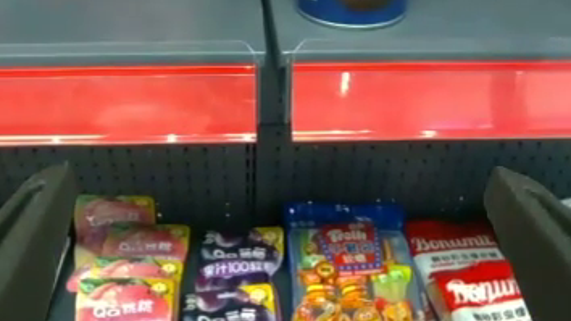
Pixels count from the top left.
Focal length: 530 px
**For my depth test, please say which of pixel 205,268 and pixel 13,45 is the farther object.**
pixel 205,268

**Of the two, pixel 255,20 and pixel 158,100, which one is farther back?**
pixel 255,20

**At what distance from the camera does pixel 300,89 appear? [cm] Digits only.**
27.5

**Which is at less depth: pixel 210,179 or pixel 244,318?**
pixel 244,318

